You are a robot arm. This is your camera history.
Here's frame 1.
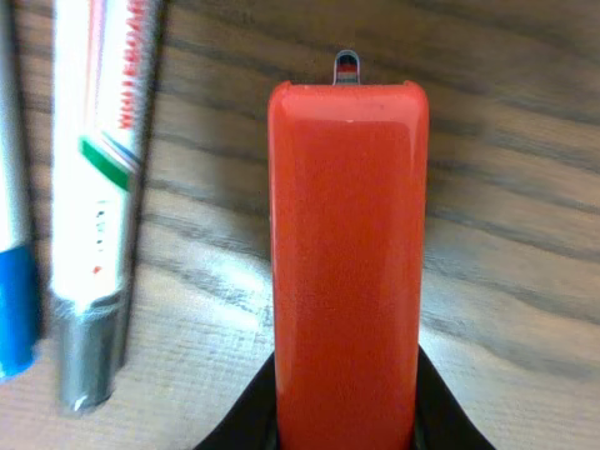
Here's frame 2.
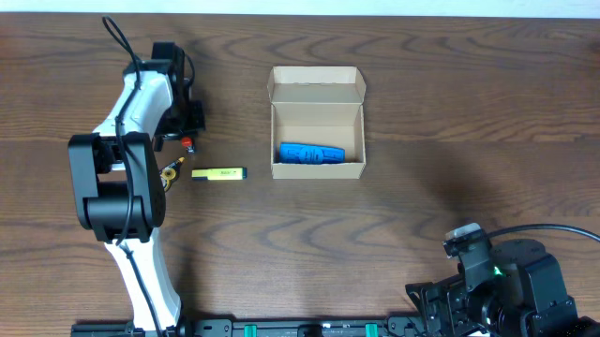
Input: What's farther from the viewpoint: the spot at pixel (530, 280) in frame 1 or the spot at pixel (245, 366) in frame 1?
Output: spot at pixel (245, 366) in frame 1
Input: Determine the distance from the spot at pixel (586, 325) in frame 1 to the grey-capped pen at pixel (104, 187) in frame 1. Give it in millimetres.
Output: 123
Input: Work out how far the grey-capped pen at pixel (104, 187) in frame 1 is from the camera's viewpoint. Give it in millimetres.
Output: 86
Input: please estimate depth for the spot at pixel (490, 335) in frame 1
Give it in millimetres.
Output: 107
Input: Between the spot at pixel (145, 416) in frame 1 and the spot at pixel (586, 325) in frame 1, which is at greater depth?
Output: spot at pixel (145, 416) in frame 1
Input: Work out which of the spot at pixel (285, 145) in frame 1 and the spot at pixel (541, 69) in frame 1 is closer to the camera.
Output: spot at pixel (285, 145) in frame 1
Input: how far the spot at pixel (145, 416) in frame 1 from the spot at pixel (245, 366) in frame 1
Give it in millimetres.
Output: 40
